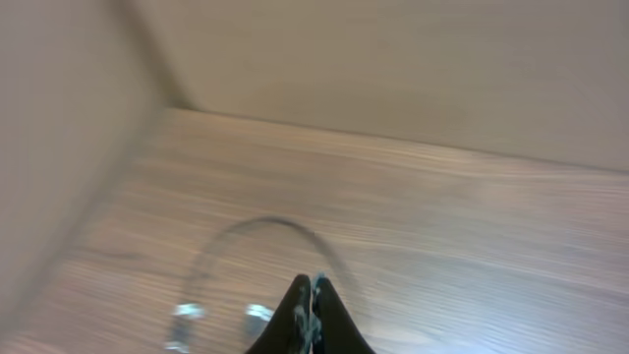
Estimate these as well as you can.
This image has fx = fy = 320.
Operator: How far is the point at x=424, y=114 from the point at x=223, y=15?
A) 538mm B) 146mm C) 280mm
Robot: C
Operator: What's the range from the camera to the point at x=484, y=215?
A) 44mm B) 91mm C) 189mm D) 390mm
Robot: D
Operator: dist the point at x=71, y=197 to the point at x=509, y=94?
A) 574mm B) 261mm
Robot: A
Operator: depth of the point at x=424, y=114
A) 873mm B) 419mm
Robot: B
